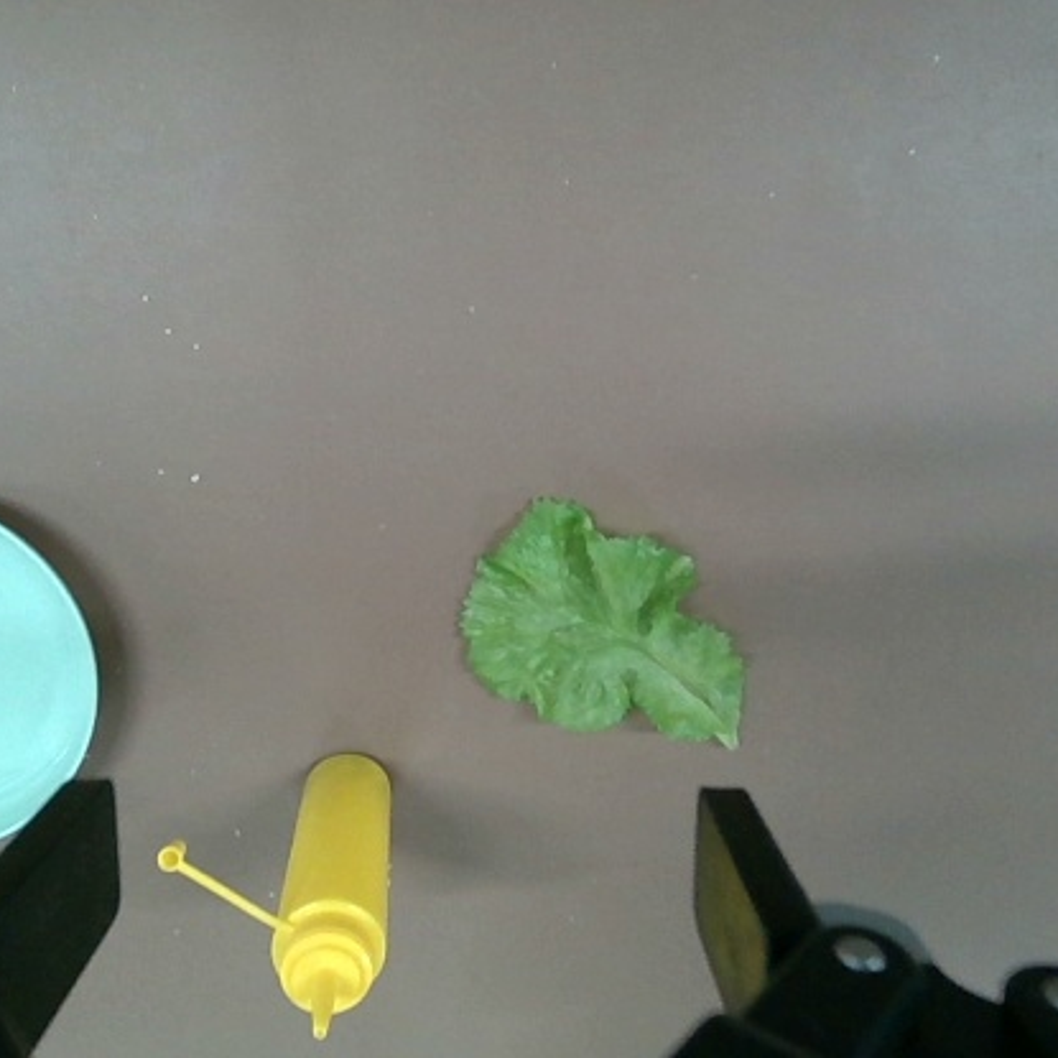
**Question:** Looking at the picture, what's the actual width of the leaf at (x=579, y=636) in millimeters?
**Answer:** about 108 millimetres

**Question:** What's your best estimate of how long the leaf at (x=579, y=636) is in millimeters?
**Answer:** about 157 millimetres

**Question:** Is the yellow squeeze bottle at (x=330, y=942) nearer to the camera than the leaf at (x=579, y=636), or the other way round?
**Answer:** the yellow squeeze bottle

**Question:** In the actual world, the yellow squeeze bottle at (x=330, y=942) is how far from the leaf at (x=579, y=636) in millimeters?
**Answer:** about 196 millimetres

